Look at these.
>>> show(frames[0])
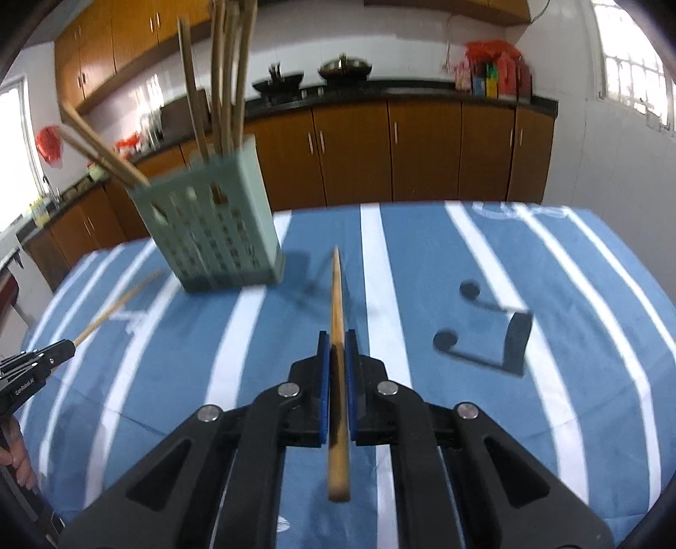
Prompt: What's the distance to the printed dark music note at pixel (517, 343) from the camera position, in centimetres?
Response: 17.6 centimeters

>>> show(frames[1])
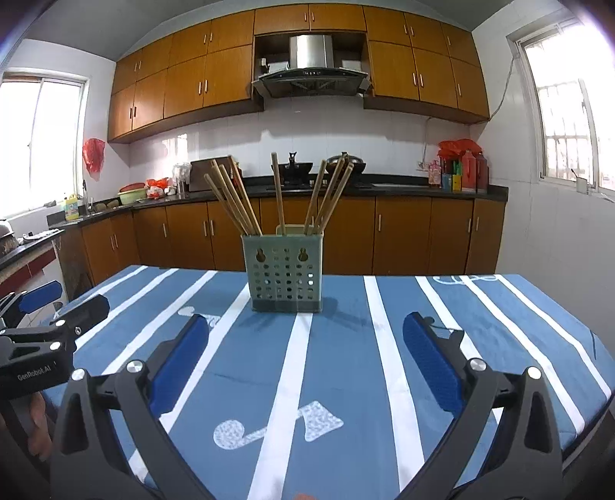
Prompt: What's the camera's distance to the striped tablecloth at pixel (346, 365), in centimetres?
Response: 28.2 centimeters

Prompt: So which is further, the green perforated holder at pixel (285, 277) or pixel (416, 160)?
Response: pixel (416, 160)

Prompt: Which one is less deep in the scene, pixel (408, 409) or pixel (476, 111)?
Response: pixel (408, 409)

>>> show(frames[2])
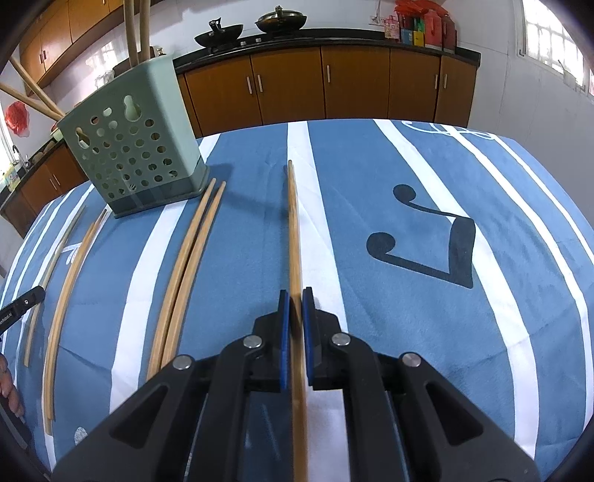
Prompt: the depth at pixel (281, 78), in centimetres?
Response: 101.2 centimeters

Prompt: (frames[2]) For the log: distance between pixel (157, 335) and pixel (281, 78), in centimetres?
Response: 131.0 centimeters

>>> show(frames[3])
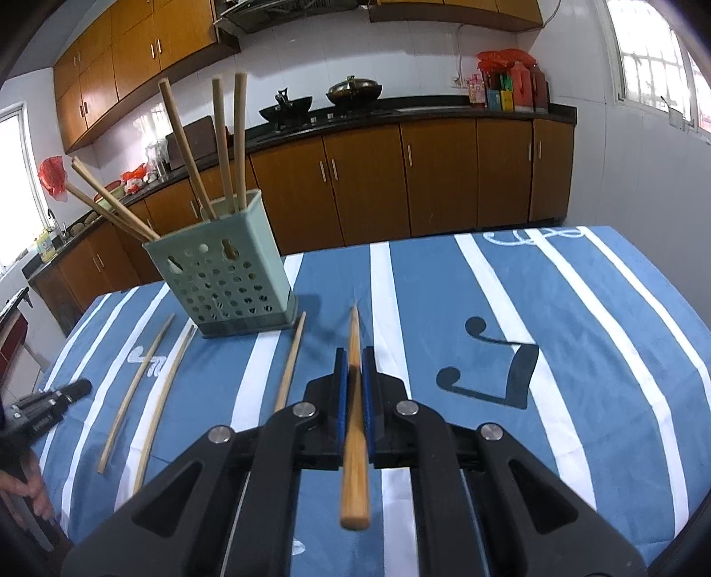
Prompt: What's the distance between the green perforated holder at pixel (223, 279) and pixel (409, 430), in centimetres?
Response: 24.1 centimeters

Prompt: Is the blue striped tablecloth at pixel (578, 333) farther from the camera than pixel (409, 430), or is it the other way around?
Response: the blue striped tablecloth at pixel (578, 333)

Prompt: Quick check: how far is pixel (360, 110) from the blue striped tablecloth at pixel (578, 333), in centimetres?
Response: 153.6 centimeters

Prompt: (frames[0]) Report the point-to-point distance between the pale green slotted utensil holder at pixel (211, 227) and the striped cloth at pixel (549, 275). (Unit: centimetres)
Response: 37.1 centimeters

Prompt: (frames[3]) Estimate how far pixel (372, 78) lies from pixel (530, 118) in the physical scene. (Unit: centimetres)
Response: 101.7 centimeters

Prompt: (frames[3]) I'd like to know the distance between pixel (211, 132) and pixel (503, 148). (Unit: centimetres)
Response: 185.5 centimeters

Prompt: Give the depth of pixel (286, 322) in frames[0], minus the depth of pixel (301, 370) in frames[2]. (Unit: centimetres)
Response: 12.6 centimeters

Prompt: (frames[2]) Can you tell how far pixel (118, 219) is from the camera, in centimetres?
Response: 21.0 centimeters

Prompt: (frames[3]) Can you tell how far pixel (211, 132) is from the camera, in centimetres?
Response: 147.7 centimeters

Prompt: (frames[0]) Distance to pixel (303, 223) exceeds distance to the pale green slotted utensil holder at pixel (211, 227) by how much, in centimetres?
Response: 14.0 centimeters

